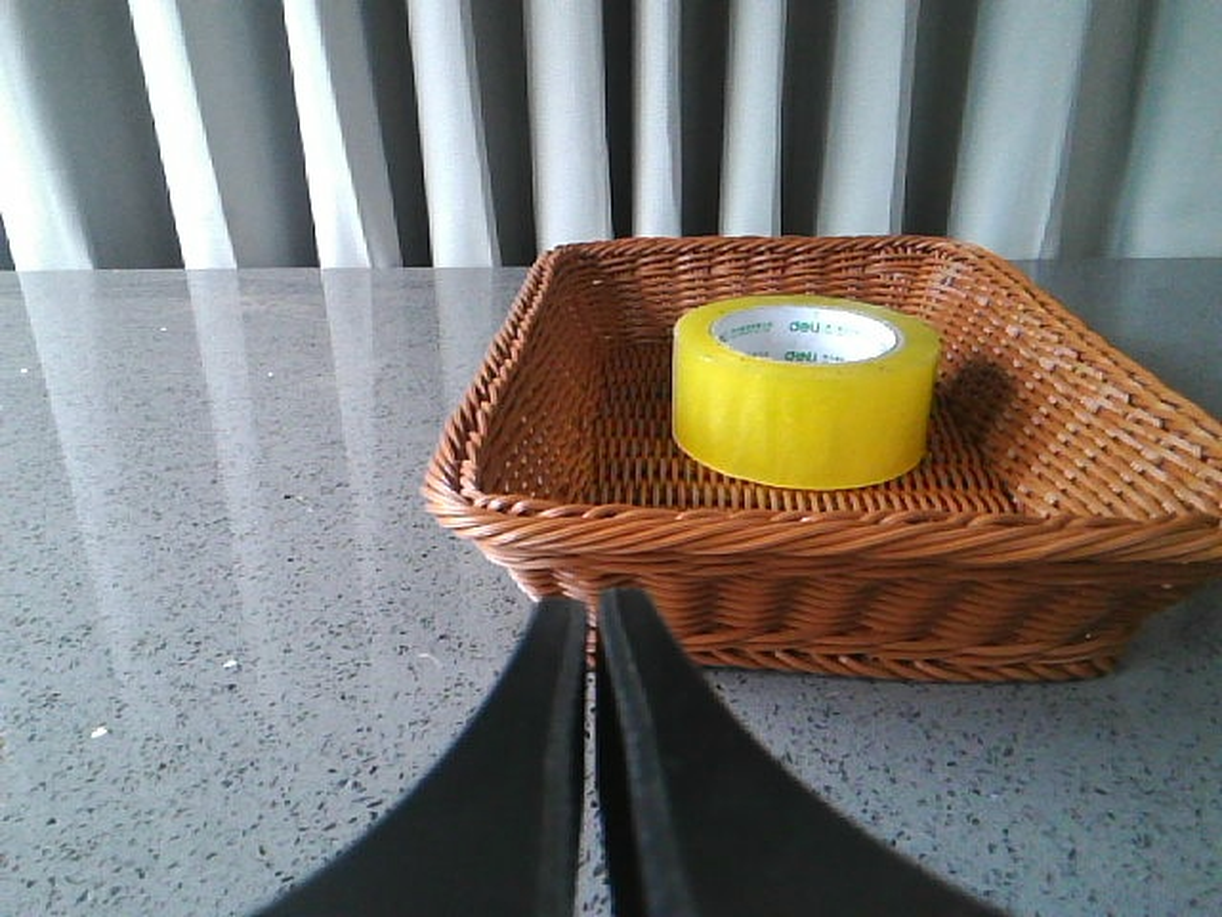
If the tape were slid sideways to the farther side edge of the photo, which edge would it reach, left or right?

left

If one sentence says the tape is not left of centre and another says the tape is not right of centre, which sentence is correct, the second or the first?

the first

